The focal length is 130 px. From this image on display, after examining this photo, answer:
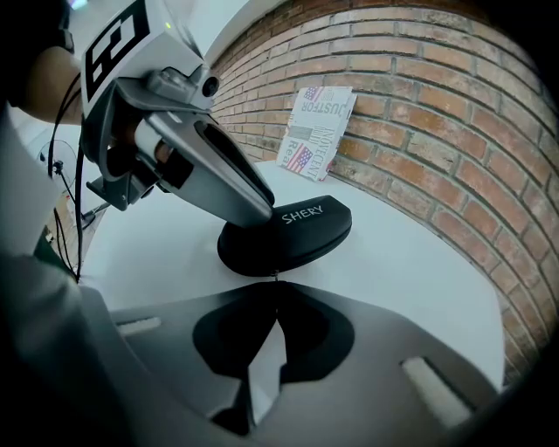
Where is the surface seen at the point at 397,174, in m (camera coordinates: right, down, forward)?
(0.278, -0.106, 0.241)

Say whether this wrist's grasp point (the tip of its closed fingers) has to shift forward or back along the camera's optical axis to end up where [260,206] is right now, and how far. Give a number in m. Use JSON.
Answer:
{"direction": "back", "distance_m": 0.020}

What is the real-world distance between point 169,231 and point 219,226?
83 millimetres

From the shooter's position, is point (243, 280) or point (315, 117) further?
point (315, 117)

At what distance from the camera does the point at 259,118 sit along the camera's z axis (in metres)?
0.538

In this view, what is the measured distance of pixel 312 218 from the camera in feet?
0.401

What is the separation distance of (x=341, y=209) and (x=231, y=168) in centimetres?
12.5

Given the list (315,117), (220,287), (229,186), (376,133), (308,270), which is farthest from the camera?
(315,117)

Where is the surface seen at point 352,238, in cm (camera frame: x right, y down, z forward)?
(11.1, 3.0, 18.6)

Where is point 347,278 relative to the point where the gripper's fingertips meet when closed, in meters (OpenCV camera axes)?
(0.086, 0.015, 0.030)

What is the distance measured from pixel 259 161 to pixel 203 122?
0.630m

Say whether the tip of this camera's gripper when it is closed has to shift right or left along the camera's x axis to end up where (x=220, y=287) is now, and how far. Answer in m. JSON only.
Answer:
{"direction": "left", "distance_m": 0.053}

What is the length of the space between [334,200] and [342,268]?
8.4 centimetres

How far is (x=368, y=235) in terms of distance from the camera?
193 mm

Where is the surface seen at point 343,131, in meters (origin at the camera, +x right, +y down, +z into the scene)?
(0.159, -0.218, 0.274)

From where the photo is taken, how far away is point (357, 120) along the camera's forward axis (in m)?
0.262

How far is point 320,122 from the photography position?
0.282 metres

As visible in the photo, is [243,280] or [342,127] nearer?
[243,280]

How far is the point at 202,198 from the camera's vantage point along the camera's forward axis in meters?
0.070

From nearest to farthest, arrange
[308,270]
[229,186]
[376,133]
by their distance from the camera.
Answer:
1. [229,186]
2. [308,270]
3. [376,133]

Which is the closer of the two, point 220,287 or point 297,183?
point 220,287

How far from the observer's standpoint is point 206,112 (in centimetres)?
9.3

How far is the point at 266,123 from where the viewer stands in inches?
20.37

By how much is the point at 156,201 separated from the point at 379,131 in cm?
53.1

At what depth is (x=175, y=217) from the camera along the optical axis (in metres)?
0.192

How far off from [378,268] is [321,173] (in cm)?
25.0

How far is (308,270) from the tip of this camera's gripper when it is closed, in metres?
0.055
